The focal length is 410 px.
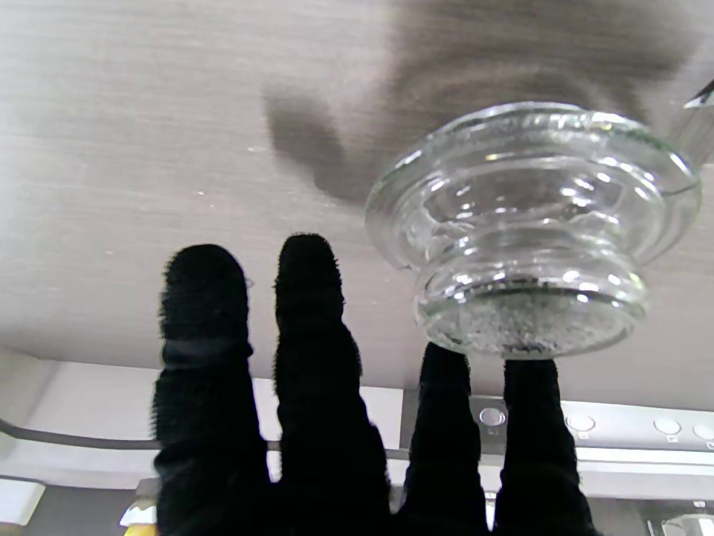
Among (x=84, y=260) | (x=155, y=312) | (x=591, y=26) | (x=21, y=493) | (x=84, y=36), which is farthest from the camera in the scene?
(x=21, y=493)

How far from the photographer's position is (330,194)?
145 millimetres

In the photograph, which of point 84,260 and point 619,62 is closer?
point 619,62

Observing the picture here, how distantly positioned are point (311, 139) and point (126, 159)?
6.6 cm

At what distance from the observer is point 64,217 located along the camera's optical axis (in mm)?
185

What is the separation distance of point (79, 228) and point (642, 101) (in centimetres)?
21.8

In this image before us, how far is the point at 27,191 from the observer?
6.70 inches

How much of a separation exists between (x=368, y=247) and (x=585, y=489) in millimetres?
390

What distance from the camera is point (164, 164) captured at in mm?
143

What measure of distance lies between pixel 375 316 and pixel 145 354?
0.915 feet

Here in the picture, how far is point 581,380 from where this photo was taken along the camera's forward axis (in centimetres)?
33.3

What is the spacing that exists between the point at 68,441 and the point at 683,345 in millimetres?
582

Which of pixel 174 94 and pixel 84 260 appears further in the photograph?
pixel 84 260

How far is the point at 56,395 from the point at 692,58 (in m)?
0.610

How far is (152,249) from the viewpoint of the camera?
0.203 meters

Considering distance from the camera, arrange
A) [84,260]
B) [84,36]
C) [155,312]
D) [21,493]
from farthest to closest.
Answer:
[21,493] > [155,312] > [84,260] > [84,36]

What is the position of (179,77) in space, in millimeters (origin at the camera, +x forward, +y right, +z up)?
(109, -45, 49)

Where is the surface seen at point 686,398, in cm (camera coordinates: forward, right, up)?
(35.3, 31.6, -12.6)

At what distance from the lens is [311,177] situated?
13.7 centimetres

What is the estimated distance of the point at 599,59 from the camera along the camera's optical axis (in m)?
0.085

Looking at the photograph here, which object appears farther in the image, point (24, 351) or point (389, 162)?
point (24, 351)

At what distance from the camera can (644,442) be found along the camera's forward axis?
1.348 ft

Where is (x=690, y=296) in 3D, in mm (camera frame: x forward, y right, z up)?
(178, 161, -14)
